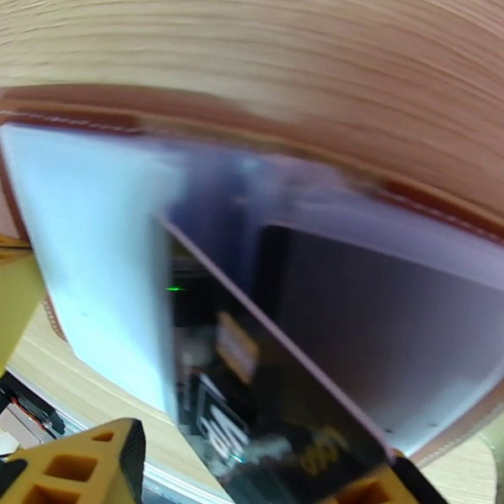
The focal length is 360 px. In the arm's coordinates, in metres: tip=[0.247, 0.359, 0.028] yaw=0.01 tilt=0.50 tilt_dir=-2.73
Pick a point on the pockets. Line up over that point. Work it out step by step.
Pockets: at (106, 245)
Where the gripper would land: (238, 379)
Gap right in the image: about -0.033 m
Gap up in the image: about 0.046 m
Image right, in the arm's axes = (cos(yaw), sin(yaw)) = (cos(0.01), sin(0.01)) = (1.000, 0.010)
Image up, in the arm's axes = (-sin(yaw), cos(yaw)) = (-0.010, 1.000)
Move = gap right * image right + gap up * image up = -0.033 * (1.000, 0.010) + 0.046 * (-0.010, 1.000) = (-0.033, 0.046) m
Goal = tip + move = (0.247, 0.359) + (-0.033, 0.046) = (0.214, 0.405) m
Length of the move = sqrt((-0.033)^2 + 0.046^2) = 0.057 m
Already lined up (within 0.02 m)? 0.057 >= 0.02, so no
